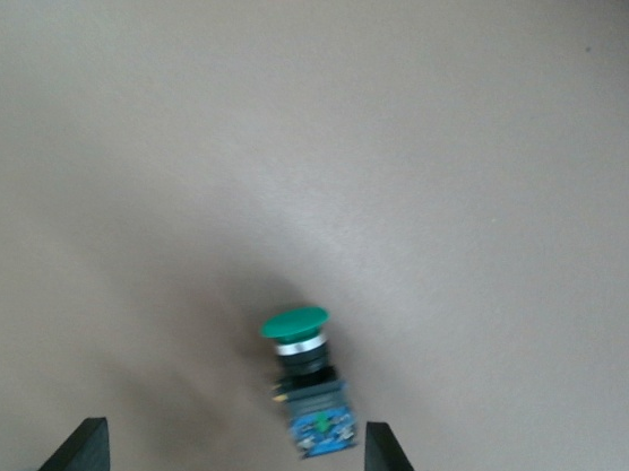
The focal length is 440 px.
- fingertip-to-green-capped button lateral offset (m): 0.024 right
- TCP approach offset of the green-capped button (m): 0.073
